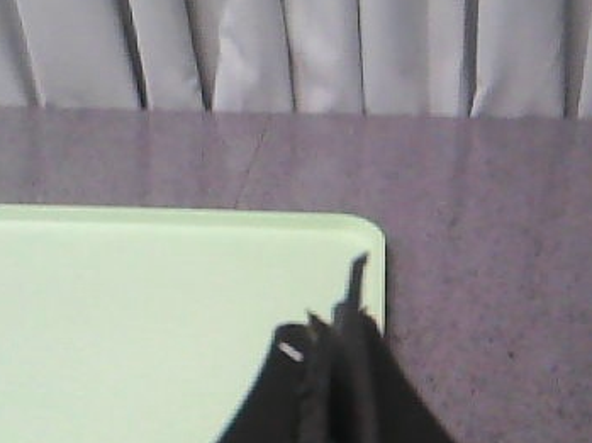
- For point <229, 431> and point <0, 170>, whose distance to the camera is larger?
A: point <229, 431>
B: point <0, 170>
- B
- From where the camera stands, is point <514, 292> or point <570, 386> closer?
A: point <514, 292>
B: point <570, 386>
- B
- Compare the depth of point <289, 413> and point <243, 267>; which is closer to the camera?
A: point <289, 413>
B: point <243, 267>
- A
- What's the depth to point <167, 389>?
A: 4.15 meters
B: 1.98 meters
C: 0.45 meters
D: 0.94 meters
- C
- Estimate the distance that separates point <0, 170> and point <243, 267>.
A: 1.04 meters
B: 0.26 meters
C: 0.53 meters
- B
